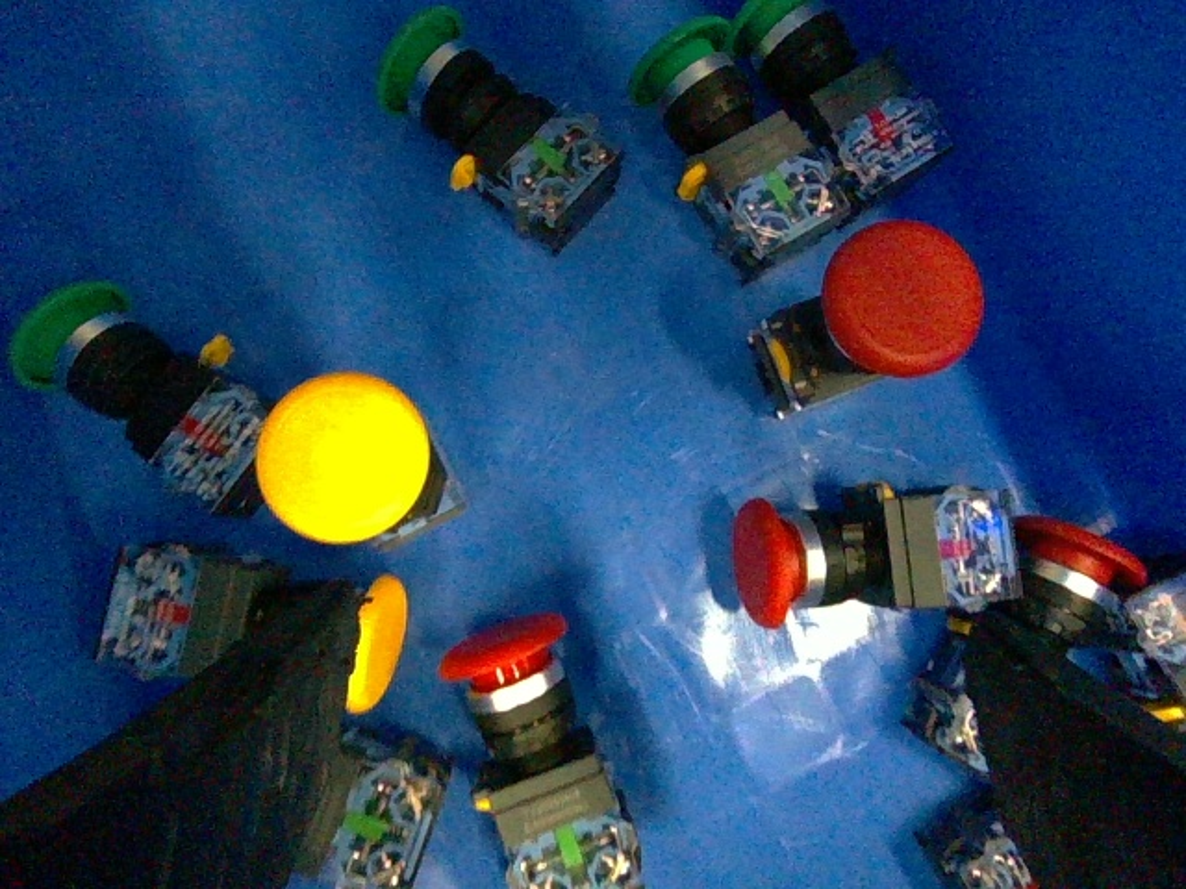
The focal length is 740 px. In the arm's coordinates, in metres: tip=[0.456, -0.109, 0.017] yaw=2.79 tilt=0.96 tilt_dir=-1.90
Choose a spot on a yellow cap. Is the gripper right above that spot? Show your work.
Yellow cap: pixel (343, 439)
Going straight down, the gripper lands at: (628, 715)
Error right in the image: about -0.065 m
Error up in the image: about 0.046 m
Image right, in the arm's axes = (cos(yaw), sin(yaw)) = (cos(2.79), sin(2.79)) = (-0.939, 0.344)
Image up, in the arm's axes = (-sin(yaw), cos(yaw)) = (-0.344, -0.939)
Move = error right * image right + error up * image up = -0.065 * (-0.939, 0.344) + 0.046 * (-0.344, -0.939) = (0.045, -0.066) m
Goal = tip + move = (0.456, -0.109) + (0.045, -0.066) = (0.501, -0.175) m
Distance to move = sqrt(0.045^2 + (-0.066)^2) = 0.080 m
Lined up (within 0.02 m)? 0.080 >= 0.02, so no
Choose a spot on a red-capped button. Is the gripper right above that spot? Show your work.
Red-capped button: pixel (903, 291)
Going straight down, the gripper lands at: (628, 715)
Error right in the image: about 0.061 m
Error up in the image: about 0.084 m
Image right, in the arm's axes = (cos(yaw), sin(yaw)) = (cos(2.79), sin(2.79)) = (-0.939, 0.344)
Image up, in the arm's axes = (-sin(yaw), cos(yaw)) = (-0.344, -0.939)
Move = error right * image right + error up * image up = 0.061 * (-0.939, 0.344) + 0.084 * (-0.344, -0.939) = (-0.086, -0.058) m
Goal = tip + move = (0.456, -0.109) + (-0.086, -0.058) = (0.370, -0.167) m
Distance to move = sqrt((-0.086)^2 + (-0.058)^2) = 0.104 m
Lined up (within 0.02 m)? 0.104 >= 0.02, so no
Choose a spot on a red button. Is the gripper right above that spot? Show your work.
Red button: pixel (508, 652)
Going straight down, the gripper lands at: (628, 715)
Error right in the image: about -0.033 m
Error up in the image: about 0.012 m
Image right, in the arm's axes = (cos(yaw), sin(yaw)) = (cos(2.79), sin(2.79)) = (-0.939, 0.344)
Image up, in the arm's axes = (-sin(yaw), cos(yaw)) = (-0.344, -0.939)
Move = error right * image right + error up * image up = -0.033 * (-0.939, 0.344) + 0.012 * (-0.344, -0.939) = (0.027, -0.023) m
Goal = tip + move = (0.456, -0.109) + (0.027, -0.023) = (0.483, -0.132) m
Distance to move = sqrt(0.027^2 + (-0.023)^2) = 0.035 m
Lined up (within 0.02 m)? 0.035 >= 0.02, so no
